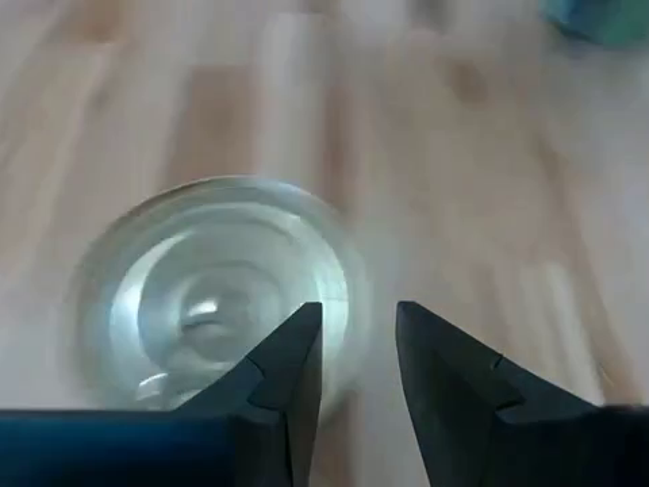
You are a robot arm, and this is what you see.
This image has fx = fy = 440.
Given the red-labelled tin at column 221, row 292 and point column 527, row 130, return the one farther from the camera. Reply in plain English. Out of the red-labelled tin at column 221, row 292 and point column 527, row 130, the one further from the camera is point column 527, row 130.
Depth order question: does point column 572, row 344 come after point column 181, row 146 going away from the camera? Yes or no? No.
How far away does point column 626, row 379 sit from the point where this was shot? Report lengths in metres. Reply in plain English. From the viewpoint of this photo, point column 626, row 379 is 0.162 m away.
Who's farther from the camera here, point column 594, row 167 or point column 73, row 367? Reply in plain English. Of the two, point column 594, row 167 and point column 73, row 367, the farther is point column 594, row 167.
